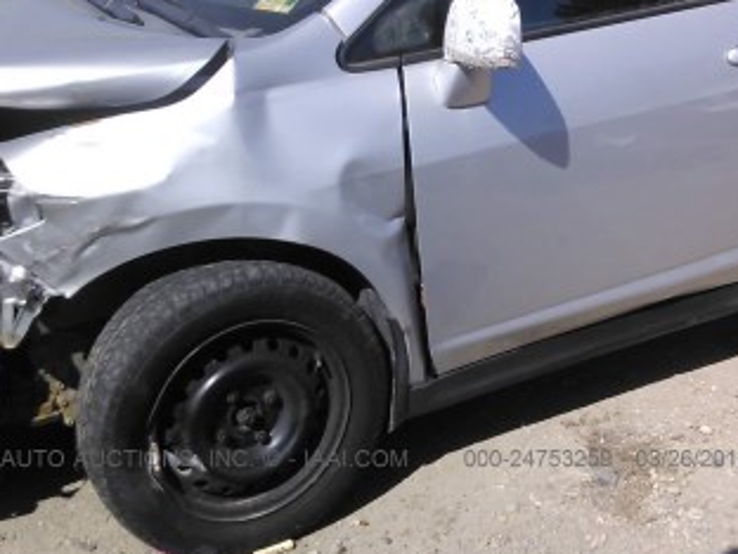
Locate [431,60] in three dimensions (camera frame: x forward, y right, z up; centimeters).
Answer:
(334, 16, 55)

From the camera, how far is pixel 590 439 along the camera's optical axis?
13.1 feet

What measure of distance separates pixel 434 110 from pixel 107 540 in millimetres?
1417

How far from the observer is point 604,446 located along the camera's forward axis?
3.96m

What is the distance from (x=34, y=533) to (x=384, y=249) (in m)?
1.21

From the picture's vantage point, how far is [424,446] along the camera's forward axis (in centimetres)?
402

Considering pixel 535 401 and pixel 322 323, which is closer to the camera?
pixel 322 323

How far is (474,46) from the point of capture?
10.4 feet

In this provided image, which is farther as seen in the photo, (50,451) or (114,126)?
(50,451)

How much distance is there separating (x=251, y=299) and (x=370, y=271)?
33 centimetres

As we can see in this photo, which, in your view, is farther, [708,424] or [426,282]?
[708,424]

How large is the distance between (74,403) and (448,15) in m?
1.35

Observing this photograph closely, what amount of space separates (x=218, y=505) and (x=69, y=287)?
0.68 meters

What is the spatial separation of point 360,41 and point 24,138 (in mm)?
837

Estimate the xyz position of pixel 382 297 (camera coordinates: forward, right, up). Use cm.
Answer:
(341, 3, -5)

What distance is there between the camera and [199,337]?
3193 mm

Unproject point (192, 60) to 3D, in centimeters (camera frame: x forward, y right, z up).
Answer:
(316, -42, 52)

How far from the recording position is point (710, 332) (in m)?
4.71

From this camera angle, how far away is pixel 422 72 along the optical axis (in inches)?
131

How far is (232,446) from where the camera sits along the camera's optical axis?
3.38m

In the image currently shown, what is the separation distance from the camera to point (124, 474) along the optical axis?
127 inches
